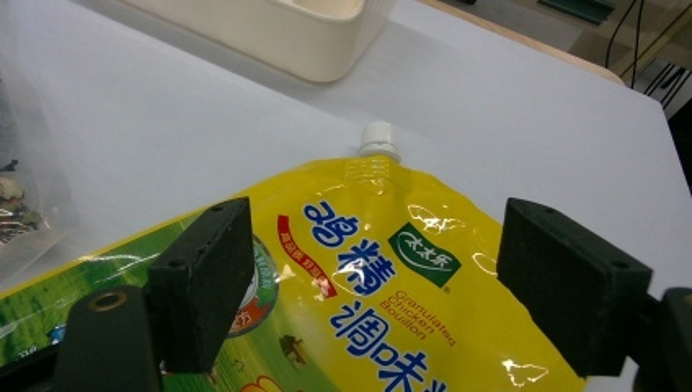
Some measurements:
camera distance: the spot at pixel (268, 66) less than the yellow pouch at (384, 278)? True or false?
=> False
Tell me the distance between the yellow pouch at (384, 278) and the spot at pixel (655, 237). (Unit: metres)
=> Straight-line distance, the yellow pouch at (384, 278) to the spot at pixel (655, 237): 0.182 metres.
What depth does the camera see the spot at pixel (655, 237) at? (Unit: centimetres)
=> The estimated depth of the spot at pixel (655, 237) from the camera is 21.2 centimetres.
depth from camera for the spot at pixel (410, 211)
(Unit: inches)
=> The depth of the spot at pixel (410, 211) is 6.8 inches.
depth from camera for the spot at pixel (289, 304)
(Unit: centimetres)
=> In camera coordinates, the spot at pixel (289, 304) has a depth of 12.8 centimetres.
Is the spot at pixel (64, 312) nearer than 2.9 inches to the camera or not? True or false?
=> False
